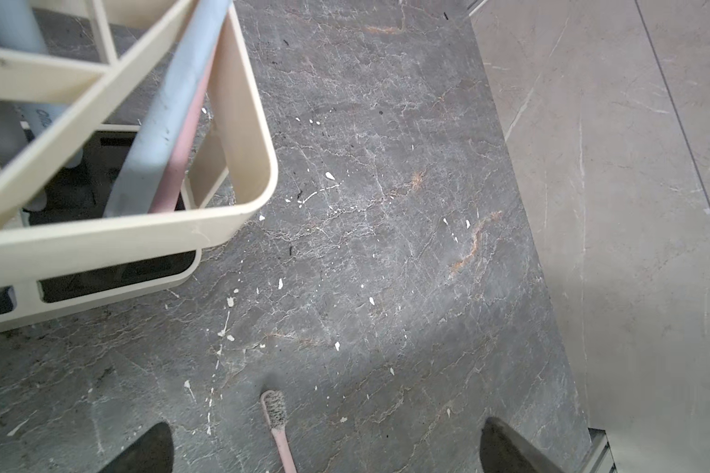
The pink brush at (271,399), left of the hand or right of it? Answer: left
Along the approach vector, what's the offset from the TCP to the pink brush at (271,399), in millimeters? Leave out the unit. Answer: 78
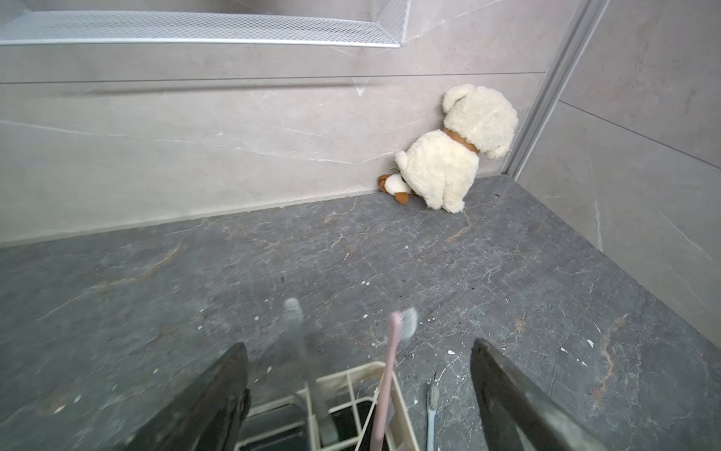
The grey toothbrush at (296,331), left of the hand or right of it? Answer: left
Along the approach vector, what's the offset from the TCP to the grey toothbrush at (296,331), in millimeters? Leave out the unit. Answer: 179
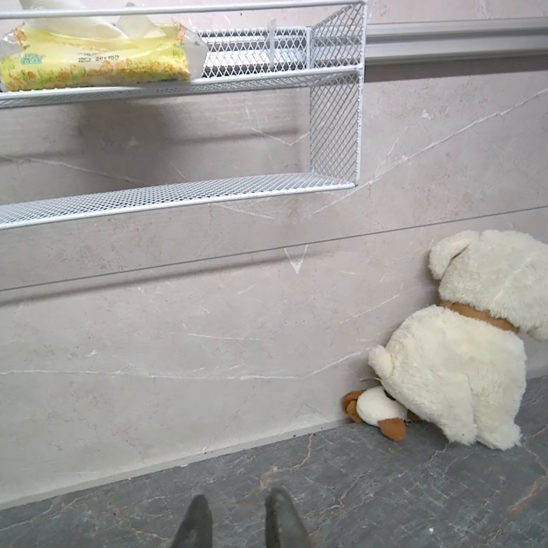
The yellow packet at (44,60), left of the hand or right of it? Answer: left
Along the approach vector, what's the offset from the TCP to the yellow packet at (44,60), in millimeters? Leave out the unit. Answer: 219
